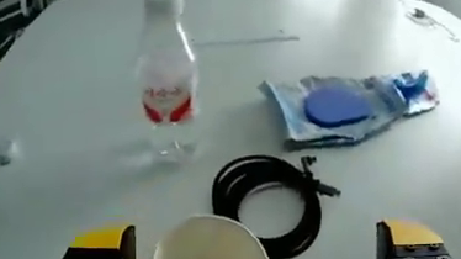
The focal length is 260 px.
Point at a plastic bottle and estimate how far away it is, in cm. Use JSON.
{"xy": [167, 62], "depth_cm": 20.4}
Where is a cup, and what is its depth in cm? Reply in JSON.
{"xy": [216, 255], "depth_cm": 16.5}
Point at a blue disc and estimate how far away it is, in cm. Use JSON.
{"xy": [337, 105], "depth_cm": 36.7}
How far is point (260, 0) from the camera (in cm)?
75.6
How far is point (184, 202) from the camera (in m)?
0.248
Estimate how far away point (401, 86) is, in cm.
39.8
